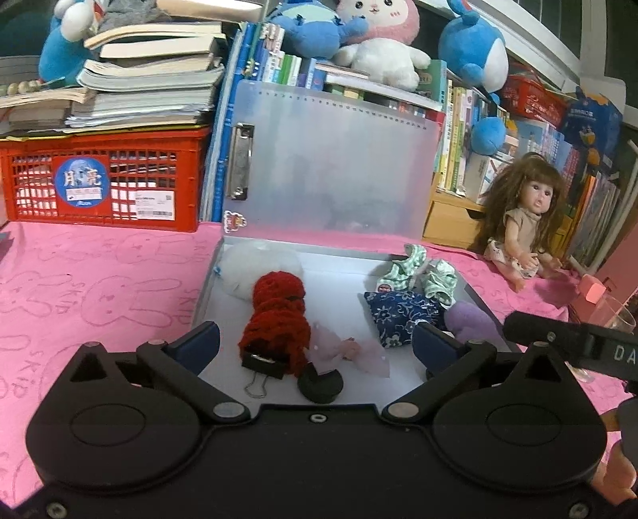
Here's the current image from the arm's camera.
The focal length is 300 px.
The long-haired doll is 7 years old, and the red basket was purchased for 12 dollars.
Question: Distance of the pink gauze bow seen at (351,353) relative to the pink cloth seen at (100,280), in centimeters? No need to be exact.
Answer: 27

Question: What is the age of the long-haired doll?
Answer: The long-haired doll is 7 years old.

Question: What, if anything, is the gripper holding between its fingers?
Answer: The gripper does not appear to be holding anything.

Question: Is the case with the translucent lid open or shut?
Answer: Open

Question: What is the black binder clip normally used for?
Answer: Holding sheets of paper together

